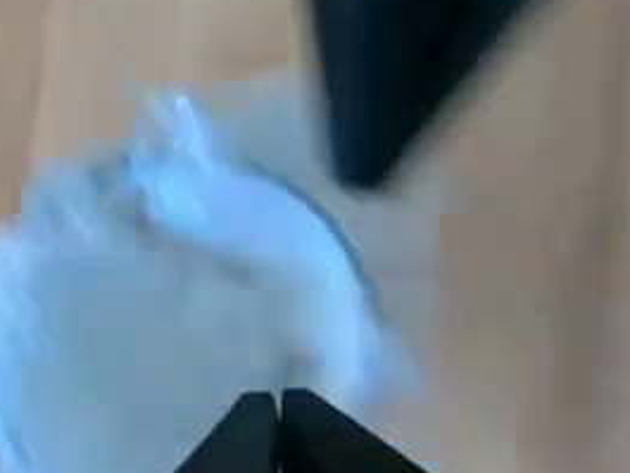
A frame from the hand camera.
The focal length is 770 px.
The real-world distance between point x=431, y=274 and point x=445, y=20 is approximately 15cm.
Looking through the camera, point x=436, y=412 is about 25cm away.
Of point x=445, y=20 and point x=464, y=410, nearest the camera position is point x=445, y=20.
The distance from the camera to point x=552, y=471 is 26cm.
The depth of point x=431, y=274 is 26cm.
The 3D distance between point x=464, y=410 and point x=505, y=219 comes to 6cm.
